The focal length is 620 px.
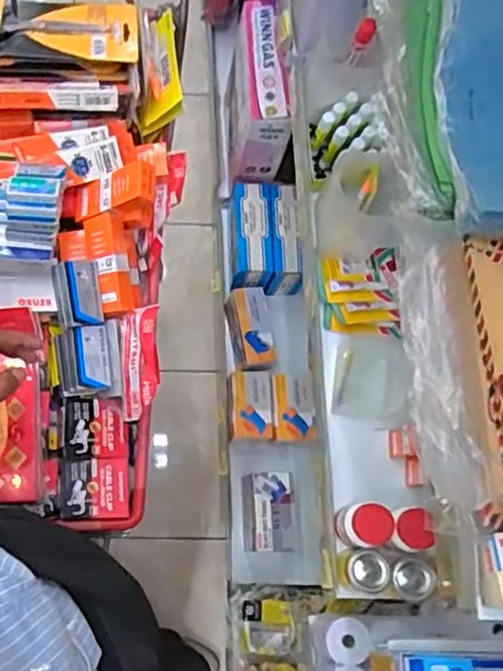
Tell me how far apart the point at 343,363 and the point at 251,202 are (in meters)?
0.625

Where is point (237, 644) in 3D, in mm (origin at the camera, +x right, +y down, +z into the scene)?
(-33, 609, 1169)

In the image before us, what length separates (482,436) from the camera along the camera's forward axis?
0.537 metres

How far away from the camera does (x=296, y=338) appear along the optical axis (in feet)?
4.823

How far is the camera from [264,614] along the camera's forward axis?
3.884 feet

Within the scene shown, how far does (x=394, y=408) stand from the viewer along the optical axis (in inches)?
37.78

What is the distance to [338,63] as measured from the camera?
1.140m

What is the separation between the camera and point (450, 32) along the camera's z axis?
64.2 centimetres

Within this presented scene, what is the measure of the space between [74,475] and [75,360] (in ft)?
0.423

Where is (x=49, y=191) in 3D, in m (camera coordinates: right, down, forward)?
(-0.209, -0.143, 0.613)

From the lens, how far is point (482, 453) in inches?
21.00

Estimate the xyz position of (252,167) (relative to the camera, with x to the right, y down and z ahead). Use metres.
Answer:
(-0.016, -0.374, 1.485)

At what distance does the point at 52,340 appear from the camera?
676mm

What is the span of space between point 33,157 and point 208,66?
4.378ft

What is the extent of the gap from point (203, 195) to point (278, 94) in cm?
50.1

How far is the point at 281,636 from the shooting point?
3.866 ft
